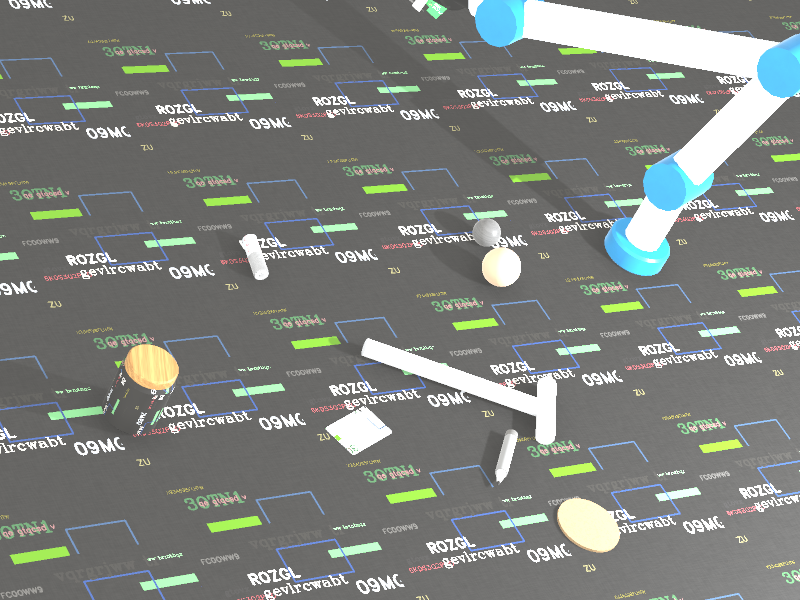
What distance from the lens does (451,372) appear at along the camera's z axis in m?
3.804

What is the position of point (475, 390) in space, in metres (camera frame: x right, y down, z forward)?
(0.103, 0.124, 3.812)

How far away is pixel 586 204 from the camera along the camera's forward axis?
4258 millimetres

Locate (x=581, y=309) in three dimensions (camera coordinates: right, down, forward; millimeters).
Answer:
(265, 14, 4063)

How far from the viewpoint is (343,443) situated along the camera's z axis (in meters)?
3.652

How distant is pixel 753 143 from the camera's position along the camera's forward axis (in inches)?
179.85

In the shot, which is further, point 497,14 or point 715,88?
point 715,88

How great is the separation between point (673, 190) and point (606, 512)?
565 millimetres

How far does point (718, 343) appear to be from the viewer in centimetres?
413.5

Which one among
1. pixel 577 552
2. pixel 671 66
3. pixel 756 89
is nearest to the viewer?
pixel 577 552

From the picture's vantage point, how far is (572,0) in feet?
15.308

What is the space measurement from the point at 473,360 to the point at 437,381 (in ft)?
0.305

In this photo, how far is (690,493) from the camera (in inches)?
151.96

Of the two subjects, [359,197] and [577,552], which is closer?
[577,552]

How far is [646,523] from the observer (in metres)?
3.777

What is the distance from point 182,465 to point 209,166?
0.605 m

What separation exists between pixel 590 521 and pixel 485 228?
1.743ft
